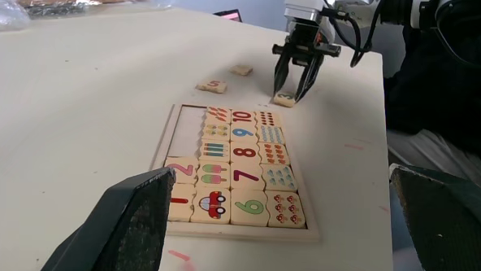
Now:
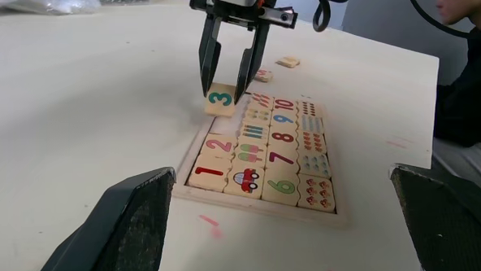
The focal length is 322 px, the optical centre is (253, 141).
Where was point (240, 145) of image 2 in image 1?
[202, 166]
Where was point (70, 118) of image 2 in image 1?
[7, 156]
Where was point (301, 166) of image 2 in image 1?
[267, 182]
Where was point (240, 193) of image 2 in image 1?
[209, 220]
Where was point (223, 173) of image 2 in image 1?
[188, 200]
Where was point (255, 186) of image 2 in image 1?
[223, 210]
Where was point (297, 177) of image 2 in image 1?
[264, 194]
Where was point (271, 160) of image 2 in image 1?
[236, 179]
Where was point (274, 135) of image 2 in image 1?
[235, 151]
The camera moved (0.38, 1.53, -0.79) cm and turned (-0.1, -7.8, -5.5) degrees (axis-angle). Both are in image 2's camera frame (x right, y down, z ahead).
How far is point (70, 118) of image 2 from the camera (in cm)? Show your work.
Match in image 1: (7, 156)
Lens distortion: small
Without the rotation = (7, 156) rotated by (0.1, 7.8, 5.5) degrees = (70, 135)
Shift in y = 135 - 118 = 17 px
Pixels from centre = 135 - 141 = -6 px
Depth = (focal length · move down - pixels from centre · move ahead) / shift = (322 · 1.53 - (-6) · (-0.79)) / 17 = (492.66 - 4.74) / 17 = 487.92 / 17 = 28.7 cm
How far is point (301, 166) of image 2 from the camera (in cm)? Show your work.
Match in image 1: (267, 182)
Lens distortion: small
Without the rotation = (267, 182) rotated by (0.1, 7.8, 5.5) degrees = (307, 185)
Shift in y = 185 - 166 = 19 px
Pixels from centre = 185 - 141 = 44 px
Depth = (focal length · move down - pixels from centre · move ahead) / shift = (322 · 1.53 - 44 · (-0.79)) / 19 = (492.66 - (-34.76)) / 19 = 527.42 / 19 = 27.8 cm
